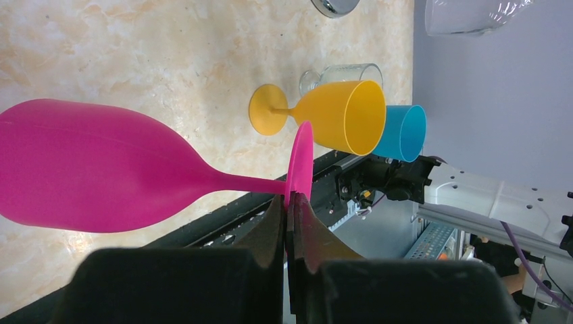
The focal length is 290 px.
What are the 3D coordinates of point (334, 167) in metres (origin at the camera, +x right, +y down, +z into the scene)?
(0.085, 0.011, 0.580)

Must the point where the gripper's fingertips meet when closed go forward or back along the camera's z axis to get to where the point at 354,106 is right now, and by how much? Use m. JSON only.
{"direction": "forward", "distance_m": 0.200}

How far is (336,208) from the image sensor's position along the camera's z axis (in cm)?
59.5

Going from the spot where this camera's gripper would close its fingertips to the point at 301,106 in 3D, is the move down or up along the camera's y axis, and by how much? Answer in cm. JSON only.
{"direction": "up", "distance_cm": 8.5}

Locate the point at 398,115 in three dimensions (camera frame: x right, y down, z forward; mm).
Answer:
(145, -64, 394)

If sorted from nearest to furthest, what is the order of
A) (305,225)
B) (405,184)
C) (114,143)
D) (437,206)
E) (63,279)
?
(305,225), (114,143), (63,279), (405,184), (437,206)

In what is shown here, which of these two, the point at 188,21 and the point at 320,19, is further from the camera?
the point at 320,19

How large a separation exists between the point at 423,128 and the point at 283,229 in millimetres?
401

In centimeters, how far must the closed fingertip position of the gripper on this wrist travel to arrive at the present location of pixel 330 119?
17.5

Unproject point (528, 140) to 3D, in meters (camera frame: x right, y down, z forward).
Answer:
(0.552, -0.051, 0.671)

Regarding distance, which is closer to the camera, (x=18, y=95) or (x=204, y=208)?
(x=18, y=95)

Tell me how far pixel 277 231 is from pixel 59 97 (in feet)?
0.908

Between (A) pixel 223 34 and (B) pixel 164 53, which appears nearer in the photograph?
(B) pixel 164 53

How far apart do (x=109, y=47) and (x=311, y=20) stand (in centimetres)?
29.7

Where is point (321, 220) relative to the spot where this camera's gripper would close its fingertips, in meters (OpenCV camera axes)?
(0.059, 0.094, 0.418)

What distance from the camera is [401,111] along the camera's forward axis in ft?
1.301

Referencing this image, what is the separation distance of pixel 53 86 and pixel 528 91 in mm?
838

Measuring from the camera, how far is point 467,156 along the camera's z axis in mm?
783

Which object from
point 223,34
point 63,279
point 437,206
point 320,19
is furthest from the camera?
point 437,206

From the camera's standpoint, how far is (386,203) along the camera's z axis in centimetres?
75.6

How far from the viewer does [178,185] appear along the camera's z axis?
153 millimetres

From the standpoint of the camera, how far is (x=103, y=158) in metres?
0.141

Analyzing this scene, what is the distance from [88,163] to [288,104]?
0.344 m

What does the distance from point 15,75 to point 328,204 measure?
18.67 inches

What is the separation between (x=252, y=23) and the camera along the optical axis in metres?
0.388

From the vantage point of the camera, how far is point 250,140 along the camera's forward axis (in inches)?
16.61

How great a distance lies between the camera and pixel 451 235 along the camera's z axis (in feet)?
3.112
